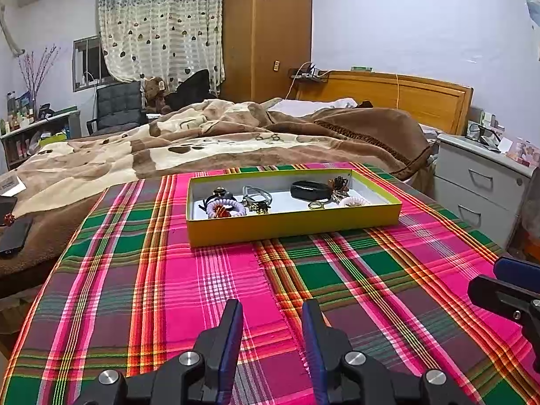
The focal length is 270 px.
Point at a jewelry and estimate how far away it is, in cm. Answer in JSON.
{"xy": [232, 205], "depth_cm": 37.4}
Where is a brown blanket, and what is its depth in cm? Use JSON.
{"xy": [212, 134], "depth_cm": 114.4}
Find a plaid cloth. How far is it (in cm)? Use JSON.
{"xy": [129, 297], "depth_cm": 22.0}
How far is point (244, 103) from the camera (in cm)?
149.0
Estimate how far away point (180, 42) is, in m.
2.06
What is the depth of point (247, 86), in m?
1.99
